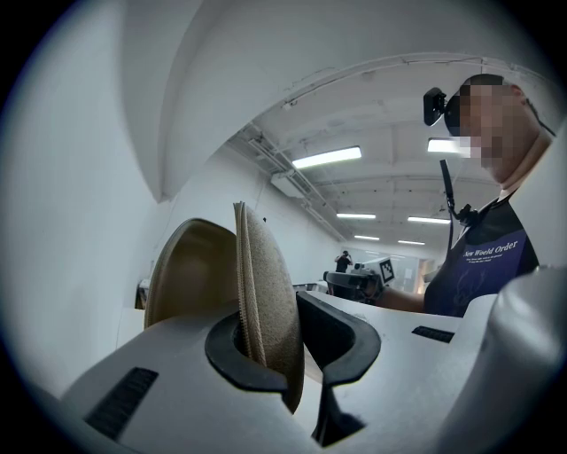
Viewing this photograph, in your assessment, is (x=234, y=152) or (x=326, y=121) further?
(x=234, y=152)

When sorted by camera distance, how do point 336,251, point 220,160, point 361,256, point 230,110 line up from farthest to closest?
point 336,251
point 361,256
point 220,160
point 230,110

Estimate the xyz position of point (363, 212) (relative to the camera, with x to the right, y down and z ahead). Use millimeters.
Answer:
(3237, -622, 5183)

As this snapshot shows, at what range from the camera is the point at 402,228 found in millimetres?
5447

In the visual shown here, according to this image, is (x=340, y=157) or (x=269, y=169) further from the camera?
(x=269, y=169)

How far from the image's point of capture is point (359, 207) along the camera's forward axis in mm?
5103

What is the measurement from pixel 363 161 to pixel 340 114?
1.422 meters

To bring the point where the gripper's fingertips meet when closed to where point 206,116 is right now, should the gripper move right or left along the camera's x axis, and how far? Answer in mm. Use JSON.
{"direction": "left", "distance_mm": 214}

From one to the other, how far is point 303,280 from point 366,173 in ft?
15.466

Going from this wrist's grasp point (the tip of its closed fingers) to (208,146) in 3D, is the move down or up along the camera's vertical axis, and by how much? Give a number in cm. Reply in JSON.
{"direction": "up", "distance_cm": 33.4}

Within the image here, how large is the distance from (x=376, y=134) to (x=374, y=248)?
561.3cm

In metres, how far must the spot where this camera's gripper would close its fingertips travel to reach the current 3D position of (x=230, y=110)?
0.373

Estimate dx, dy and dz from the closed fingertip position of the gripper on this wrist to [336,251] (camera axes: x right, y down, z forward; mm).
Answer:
(3006, 1426, 7715)

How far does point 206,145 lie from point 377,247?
7415mm

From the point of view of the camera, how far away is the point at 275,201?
413.0 centimetres

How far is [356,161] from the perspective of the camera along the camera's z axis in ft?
9.304

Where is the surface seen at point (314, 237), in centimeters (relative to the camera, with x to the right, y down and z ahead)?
(123.9, 45.6, 597.7)

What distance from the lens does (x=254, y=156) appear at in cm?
328.4

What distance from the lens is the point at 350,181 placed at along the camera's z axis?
3.513 meters

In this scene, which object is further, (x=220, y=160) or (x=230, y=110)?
(x=220, y=160)

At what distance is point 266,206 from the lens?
12.738ft

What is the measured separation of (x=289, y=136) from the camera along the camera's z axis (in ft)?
8.220

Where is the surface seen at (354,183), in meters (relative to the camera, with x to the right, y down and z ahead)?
(2.125, -1.348, 3.824)

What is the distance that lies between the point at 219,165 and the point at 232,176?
0.405 m

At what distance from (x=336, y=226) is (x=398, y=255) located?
11.291 ft

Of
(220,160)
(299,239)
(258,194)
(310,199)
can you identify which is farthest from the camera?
(299,239)

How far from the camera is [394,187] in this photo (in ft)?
10.845
